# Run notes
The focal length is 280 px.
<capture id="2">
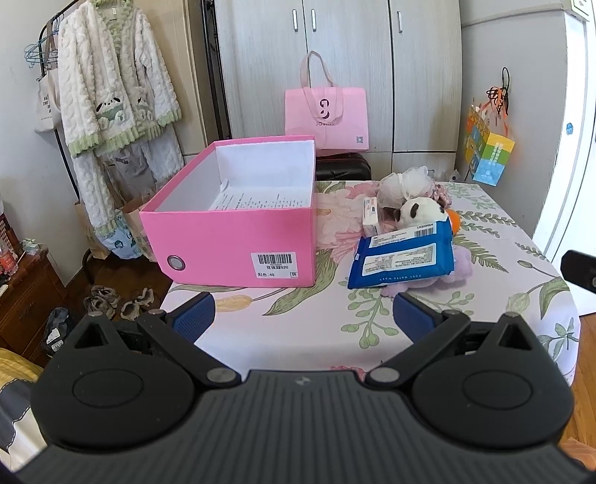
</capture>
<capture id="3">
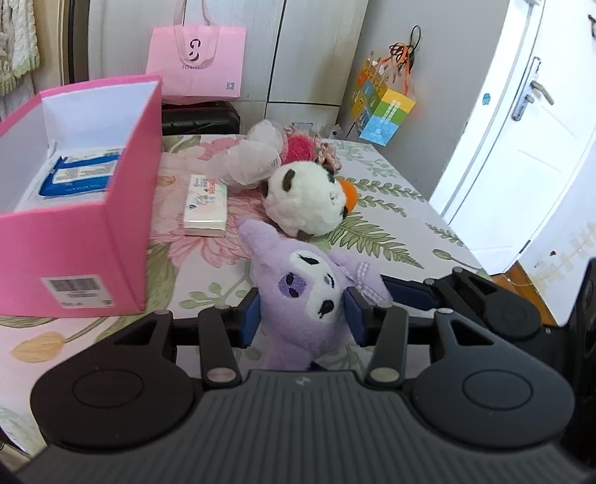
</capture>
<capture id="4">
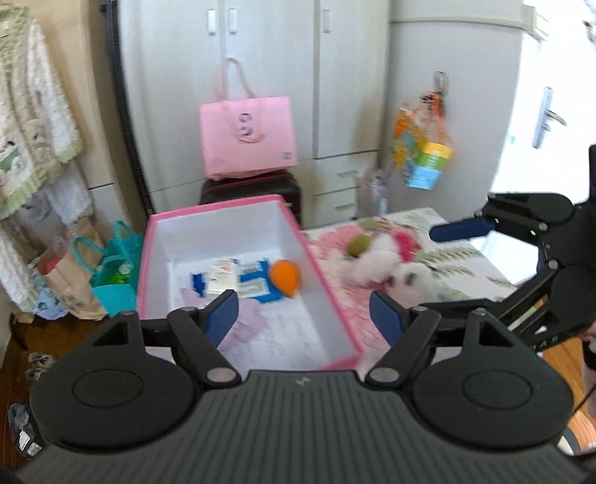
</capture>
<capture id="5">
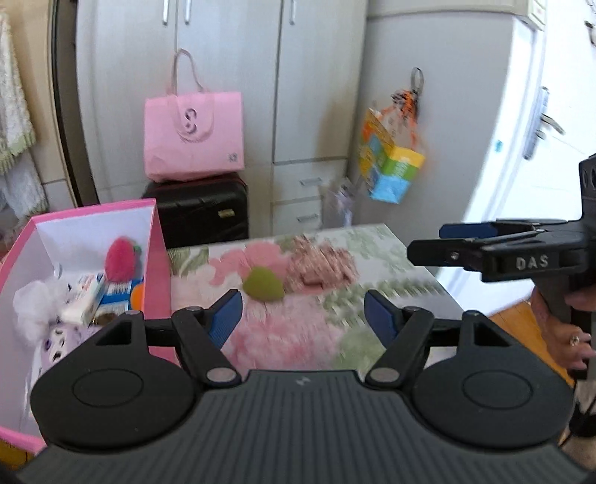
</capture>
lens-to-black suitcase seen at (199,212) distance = 81.6cm
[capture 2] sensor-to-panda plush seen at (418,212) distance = 35.1cm
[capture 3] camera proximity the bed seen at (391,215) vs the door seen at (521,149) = the bed
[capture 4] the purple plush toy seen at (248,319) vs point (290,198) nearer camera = the purple plush toy seen at (248,319)
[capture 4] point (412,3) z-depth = 78.9cm
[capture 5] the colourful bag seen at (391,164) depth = 76.1cm
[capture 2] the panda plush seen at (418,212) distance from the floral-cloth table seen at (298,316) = 20.8cm
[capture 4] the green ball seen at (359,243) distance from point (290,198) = 55.1cm
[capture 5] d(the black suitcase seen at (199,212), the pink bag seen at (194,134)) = 24.4cm
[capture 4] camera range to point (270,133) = 92.1cm
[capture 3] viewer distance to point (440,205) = 79.5cm
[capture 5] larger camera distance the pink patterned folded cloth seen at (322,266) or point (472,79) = point (472,79)
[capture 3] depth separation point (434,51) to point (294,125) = 53.1cm
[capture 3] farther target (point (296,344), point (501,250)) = point (501,250)
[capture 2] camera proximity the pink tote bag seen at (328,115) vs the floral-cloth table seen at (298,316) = the floral-cloth table
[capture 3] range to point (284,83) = 101.2cm
